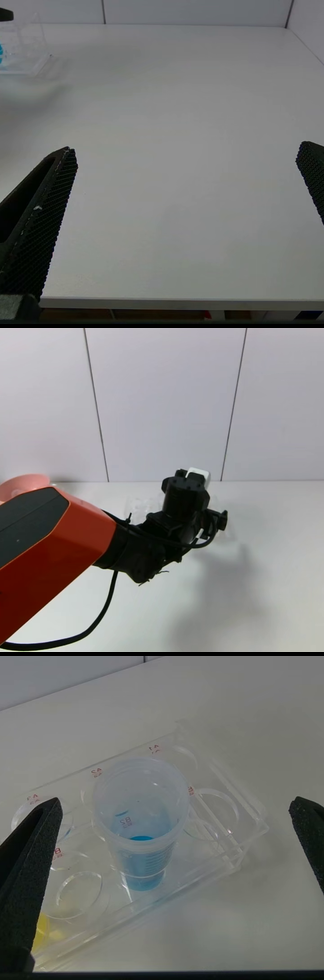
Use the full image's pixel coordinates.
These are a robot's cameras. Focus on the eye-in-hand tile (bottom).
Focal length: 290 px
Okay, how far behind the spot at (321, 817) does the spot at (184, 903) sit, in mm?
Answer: 95 millimetres
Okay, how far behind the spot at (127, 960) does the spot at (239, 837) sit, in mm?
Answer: 47 millimetres
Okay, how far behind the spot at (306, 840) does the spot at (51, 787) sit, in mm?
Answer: 139 millimetres
